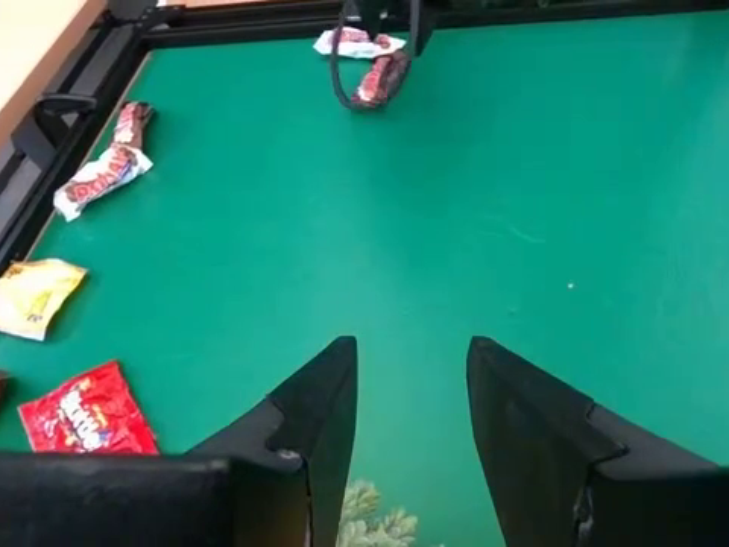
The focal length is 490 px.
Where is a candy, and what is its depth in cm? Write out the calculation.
Position in the image: (35, 286)
Edge pixels: (4, 331), (51, 260)
Size in pixels = sqrt((51 - 4)^2 + (331 - 260)^2) = 85 px
True size ≈ 7.1 cm
Depth = focal length * true size / size in pixels = 490 * 7.1 / 85 = 40.9 cm
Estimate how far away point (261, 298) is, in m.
0.396
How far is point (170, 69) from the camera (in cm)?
62.3
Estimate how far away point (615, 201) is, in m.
0.410
